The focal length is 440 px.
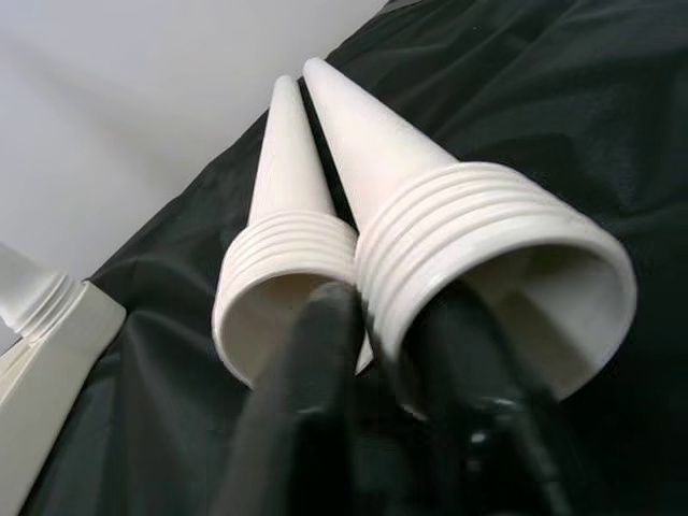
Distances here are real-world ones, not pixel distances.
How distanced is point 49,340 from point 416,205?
26.8cm

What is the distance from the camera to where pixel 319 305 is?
2.92 inches

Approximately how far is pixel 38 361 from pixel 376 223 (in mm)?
253

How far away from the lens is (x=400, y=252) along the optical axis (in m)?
0.078

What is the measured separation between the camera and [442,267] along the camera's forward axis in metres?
0.070

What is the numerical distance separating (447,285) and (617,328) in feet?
0.118

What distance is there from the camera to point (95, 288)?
0.291 m

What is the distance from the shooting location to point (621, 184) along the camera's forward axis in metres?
0.119

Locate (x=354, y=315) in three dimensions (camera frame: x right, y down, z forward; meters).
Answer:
(0.002, 0.011, 0.074)

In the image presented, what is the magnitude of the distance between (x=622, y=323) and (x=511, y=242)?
1.17 inches

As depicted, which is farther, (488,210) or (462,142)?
(462,142)

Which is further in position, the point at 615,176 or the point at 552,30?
the point at 552,30

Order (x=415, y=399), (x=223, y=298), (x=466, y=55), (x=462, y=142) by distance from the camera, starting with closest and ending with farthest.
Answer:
(x=415, y=399)
(x=223, y=298)
(x=462, y=142)
(x=466, y=55)

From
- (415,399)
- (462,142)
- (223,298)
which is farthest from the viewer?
(462,142)

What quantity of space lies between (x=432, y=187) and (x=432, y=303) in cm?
2.7

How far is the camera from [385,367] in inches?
3.07

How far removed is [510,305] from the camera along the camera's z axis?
10.4cm

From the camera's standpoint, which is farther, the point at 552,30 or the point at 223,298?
the point at 552,30

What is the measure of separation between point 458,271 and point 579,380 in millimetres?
40

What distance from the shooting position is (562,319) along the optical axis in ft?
0.302

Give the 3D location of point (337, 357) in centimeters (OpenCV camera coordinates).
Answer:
(-0.1, 1.5, 6.3)

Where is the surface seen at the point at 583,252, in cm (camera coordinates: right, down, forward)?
(4.6, 0.0, 8.4)

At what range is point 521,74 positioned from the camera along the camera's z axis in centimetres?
21.1
